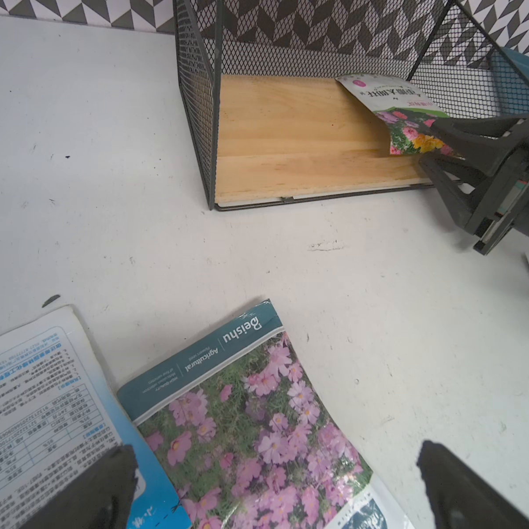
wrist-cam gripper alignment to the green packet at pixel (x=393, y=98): 161 millimetres right, 109 millimetres up
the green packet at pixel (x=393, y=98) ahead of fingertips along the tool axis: 348 millimetres
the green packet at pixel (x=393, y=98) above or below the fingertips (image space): above
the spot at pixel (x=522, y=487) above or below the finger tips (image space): below
